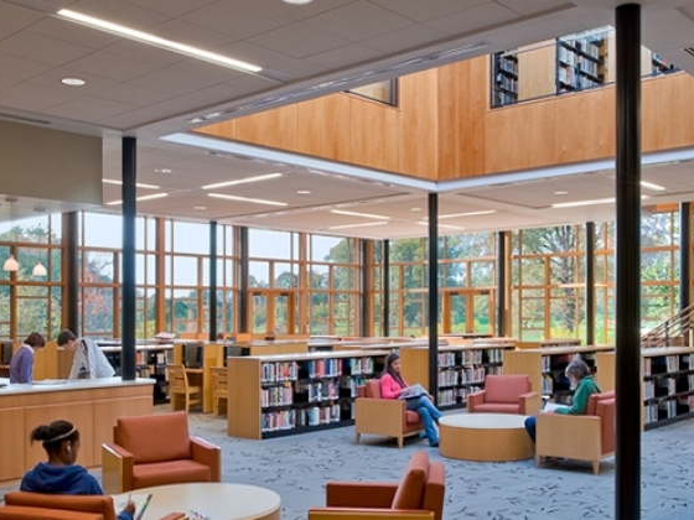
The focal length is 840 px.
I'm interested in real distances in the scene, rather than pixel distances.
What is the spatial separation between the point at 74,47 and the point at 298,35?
1704 mm

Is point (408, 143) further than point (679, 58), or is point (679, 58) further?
point (408, 143)

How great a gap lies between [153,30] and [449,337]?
16.9m

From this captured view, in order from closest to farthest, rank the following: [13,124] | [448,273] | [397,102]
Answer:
[13,124] → [397,102] → [448,273]

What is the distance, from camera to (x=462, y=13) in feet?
18.8

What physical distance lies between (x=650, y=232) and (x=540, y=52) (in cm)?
888

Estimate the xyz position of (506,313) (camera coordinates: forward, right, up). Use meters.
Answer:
(22.33, 4.21, -1.43)

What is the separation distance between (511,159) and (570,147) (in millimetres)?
934

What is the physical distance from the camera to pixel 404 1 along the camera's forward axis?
215 inches

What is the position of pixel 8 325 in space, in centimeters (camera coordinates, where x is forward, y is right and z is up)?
(1844, -750, -144)

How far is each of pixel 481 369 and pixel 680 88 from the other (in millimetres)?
6911

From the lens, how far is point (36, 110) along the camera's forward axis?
8.33 meters

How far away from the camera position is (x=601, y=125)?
11.7 m

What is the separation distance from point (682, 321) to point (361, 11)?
43.0 ft

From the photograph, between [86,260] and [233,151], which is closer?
[233,151]

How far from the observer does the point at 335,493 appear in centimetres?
567

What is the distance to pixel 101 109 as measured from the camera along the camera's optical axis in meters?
8.32

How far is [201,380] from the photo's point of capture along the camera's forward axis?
1506 centimetres

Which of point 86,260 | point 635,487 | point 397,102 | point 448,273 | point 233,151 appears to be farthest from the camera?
point 448,273

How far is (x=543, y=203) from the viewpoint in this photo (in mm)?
15974

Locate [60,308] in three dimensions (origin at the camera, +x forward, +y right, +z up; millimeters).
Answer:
(19191, -6602, -1126)

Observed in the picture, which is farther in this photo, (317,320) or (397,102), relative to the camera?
(317,320)

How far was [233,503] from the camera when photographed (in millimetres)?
5832
